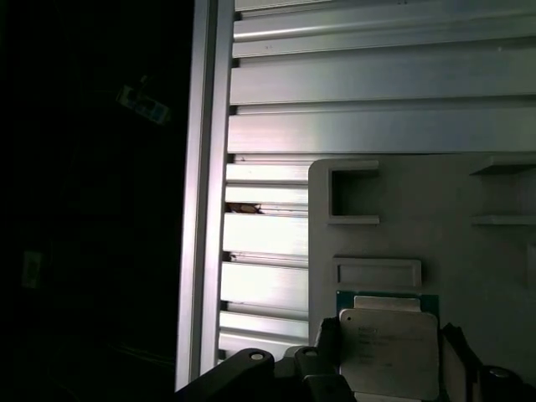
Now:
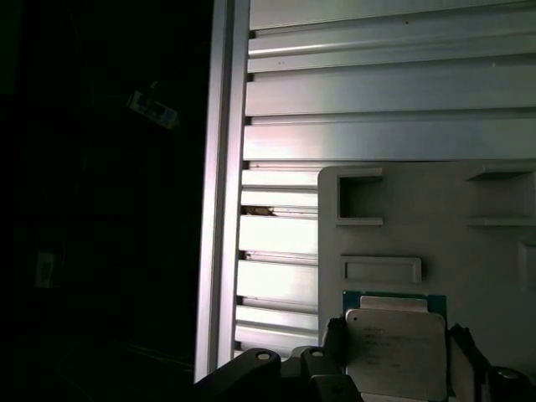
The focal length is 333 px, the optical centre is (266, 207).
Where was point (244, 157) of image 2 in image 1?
[229, 150]
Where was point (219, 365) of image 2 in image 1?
[201, 373]
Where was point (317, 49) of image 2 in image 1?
[308, 32]
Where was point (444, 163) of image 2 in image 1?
[446, 156]
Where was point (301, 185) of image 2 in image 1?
[290, 180]
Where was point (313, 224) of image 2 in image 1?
[303, 223]
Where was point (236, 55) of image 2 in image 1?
[220, 39]
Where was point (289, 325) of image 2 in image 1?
[276, 332]
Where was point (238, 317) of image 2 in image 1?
[222, 324]
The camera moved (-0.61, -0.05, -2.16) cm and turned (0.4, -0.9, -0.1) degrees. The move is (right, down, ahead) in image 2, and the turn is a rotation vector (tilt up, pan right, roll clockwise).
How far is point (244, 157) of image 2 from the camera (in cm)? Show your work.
Match in image 1: (229, 150)
Lens distortion: small
With the camera's turn undone = (229, 150) rotated by (-0.4, 0.9, 0.1) degrees = (234, 152)
Shift in x = 234 − 244 = -10 px
Pixels from centre = 234 − 266 = -32 px
Depth = (focal length × move right − pixels from centre × move ahead) ÷ shift = (333 × (-0.61) − (-32) × (-2.16)) ÷ (-10) = (-203.13 − 69.12) ÷ (-10) = -272.25 ÷ (-10) = 27.2 cm
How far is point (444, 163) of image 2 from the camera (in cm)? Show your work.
Match in image 1: (446, 156)
Lens distortion: small
With the camera's turn undone = (446, 156) rotated by (-0.4, 0.9, 0.1) degrees = (453, 158)
Shift in x = 453 − 444 = 9 px, too small to triangulate
Depth by eye ≈ 23.1 cm
